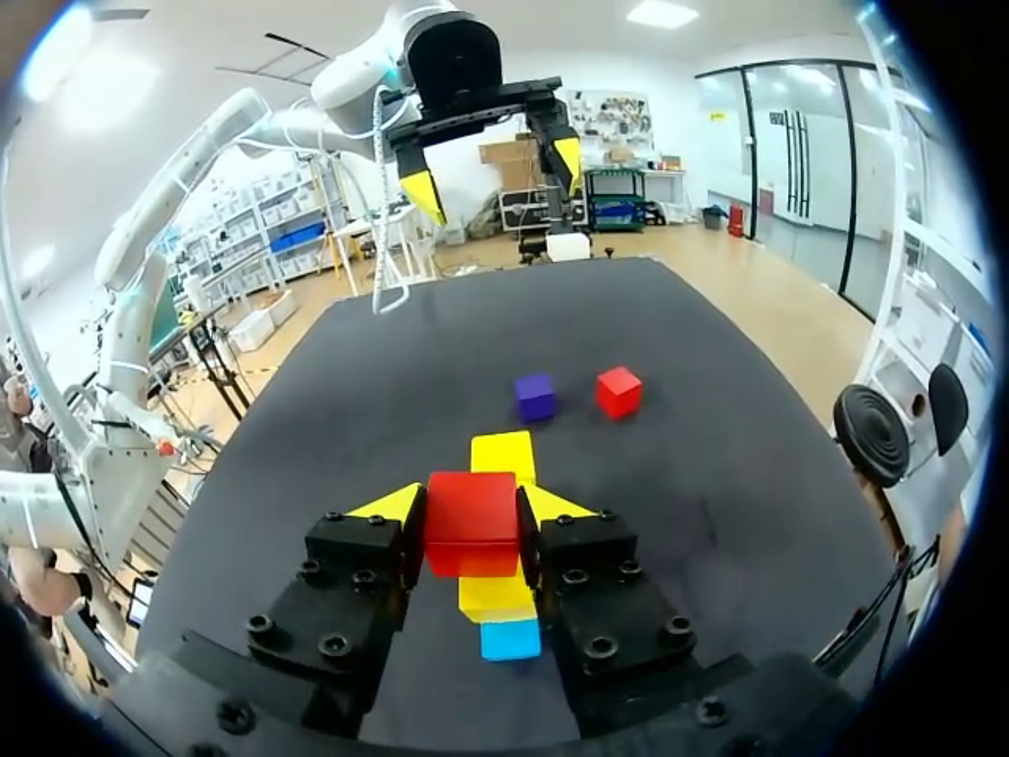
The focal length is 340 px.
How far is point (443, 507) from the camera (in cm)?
9.8
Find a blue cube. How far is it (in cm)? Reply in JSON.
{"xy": [513, 639], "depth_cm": 12.6}
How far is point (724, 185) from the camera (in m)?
3.19
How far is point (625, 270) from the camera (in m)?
0.55
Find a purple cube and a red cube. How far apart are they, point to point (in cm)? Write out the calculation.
Purple cube: at (533, 390), depth ≈ 28.8 cm
Red cube: at (618, 387), depth ≈ 27.1 cm
Difference in the image plane ≈ 7.3 cm
Depth difference = 28.8 - 27.1 = 1.7 cm
Distance = sqrt(difference in the image plane^2 + depth difference^2) = sqrt(7.3^2 + 1.7^2) = 7.5 cm
